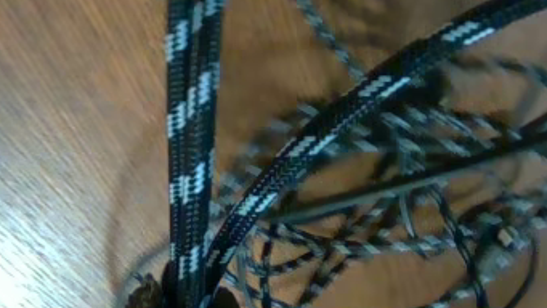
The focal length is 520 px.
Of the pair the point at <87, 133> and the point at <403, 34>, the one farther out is the point at <403, 34>.
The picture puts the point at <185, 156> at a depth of 3.2 in.
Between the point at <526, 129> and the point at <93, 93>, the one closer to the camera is the point at <93, 93>.
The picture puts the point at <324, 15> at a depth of 7.9 in.
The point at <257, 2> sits 7.2 in from the camera.
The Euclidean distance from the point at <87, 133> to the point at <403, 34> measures 5.3 in.
